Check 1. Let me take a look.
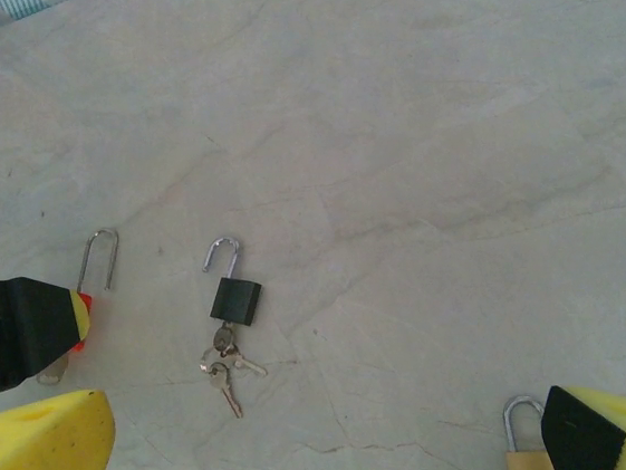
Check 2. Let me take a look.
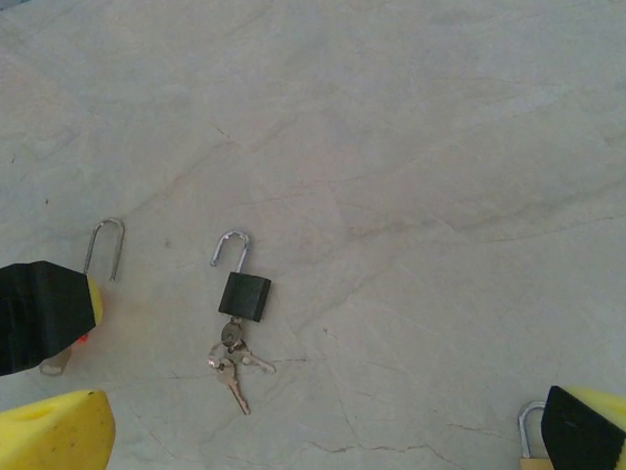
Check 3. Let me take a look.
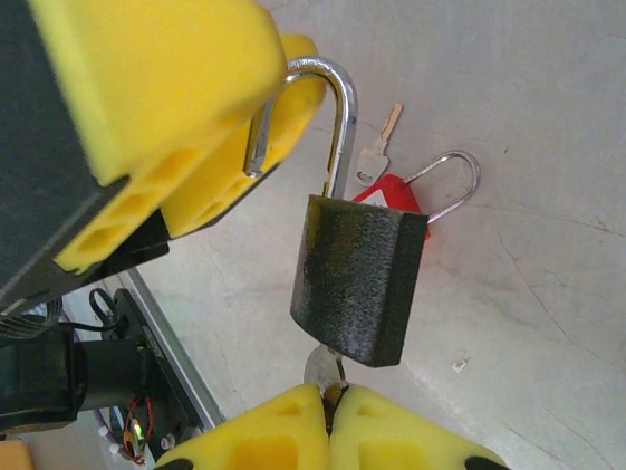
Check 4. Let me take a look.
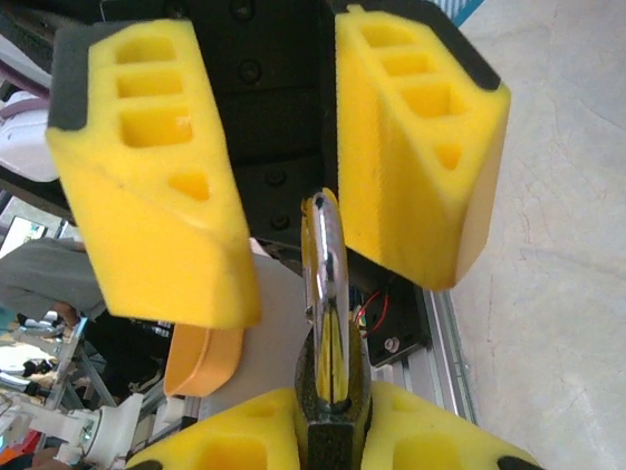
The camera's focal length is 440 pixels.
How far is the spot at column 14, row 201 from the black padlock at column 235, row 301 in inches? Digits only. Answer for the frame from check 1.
13.5
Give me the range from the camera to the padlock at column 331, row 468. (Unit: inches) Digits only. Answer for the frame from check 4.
2.5
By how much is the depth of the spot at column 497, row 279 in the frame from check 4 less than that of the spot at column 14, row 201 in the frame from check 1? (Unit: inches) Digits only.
5.5
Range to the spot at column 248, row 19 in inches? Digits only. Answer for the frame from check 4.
4.4
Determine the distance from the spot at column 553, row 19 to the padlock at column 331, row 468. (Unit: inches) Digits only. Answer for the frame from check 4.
18.3
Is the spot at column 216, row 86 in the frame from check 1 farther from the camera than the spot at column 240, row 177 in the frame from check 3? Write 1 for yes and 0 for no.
1
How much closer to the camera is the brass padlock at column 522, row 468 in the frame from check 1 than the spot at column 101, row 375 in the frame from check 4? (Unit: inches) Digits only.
106.9
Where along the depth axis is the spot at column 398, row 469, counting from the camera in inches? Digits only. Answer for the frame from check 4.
2.5
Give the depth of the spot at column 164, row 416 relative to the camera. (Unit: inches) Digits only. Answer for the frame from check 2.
11.4
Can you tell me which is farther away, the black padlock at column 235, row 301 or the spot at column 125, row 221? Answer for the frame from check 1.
spot at column 125, row 221
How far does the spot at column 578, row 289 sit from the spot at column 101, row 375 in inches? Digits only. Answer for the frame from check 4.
125.6
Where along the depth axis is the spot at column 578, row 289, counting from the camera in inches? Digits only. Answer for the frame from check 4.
11.0
